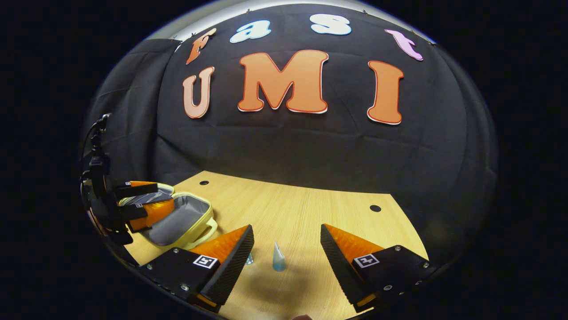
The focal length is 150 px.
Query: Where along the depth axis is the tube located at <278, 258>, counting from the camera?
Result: ~24.1 cm.
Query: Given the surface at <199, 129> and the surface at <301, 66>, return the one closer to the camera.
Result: The surface at <301, 66>.
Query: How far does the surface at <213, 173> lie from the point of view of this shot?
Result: ~79.7 cm.
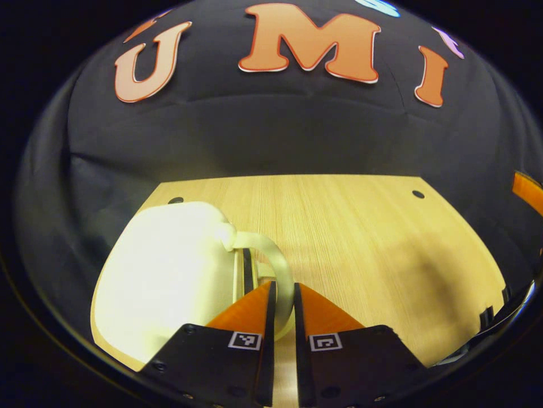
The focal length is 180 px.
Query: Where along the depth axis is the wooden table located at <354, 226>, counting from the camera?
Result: ~45.0 cm.
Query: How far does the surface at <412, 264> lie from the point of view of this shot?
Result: ~32.4 cm.
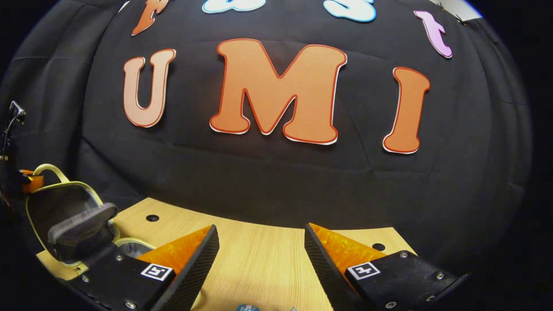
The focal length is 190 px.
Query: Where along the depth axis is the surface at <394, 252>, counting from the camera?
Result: ~47.5 cm.
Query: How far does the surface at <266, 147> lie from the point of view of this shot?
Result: ~51.7 cm.
